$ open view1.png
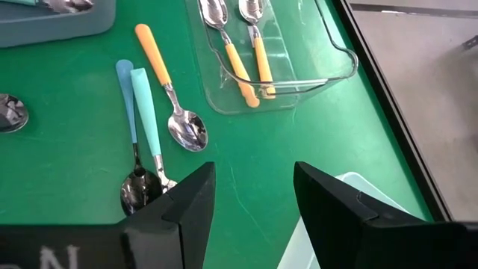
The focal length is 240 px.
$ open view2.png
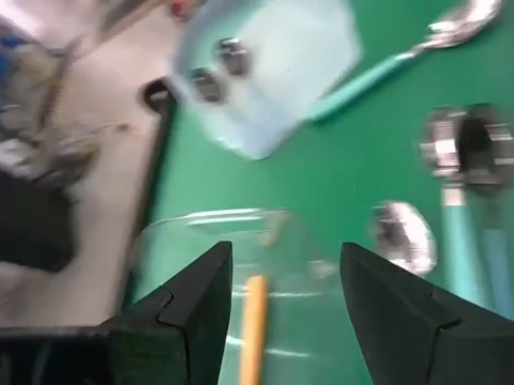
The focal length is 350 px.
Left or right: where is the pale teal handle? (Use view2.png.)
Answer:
right
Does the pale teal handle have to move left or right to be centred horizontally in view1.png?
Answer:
right
